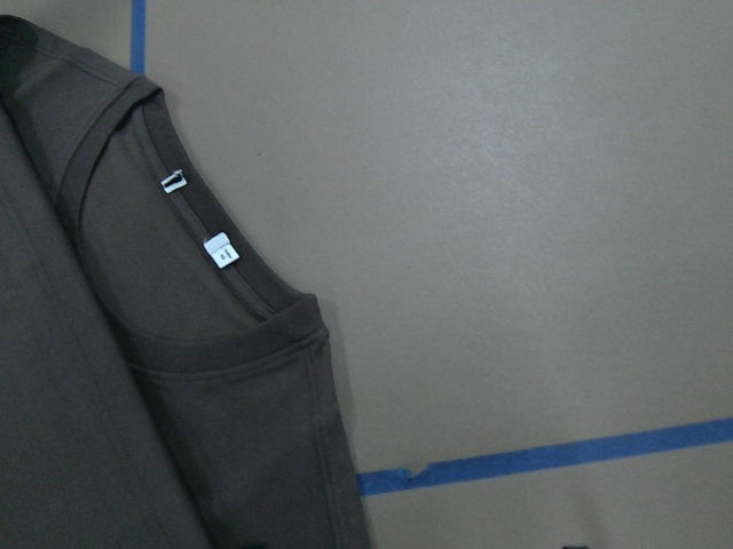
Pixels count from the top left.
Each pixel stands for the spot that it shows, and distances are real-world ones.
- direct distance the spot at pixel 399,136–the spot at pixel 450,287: 0.095 m.
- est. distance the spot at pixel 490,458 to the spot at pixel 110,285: 0.222 m.
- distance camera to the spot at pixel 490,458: 0.246 m.
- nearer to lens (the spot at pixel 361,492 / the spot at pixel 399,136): The spot at pixel 361,492.
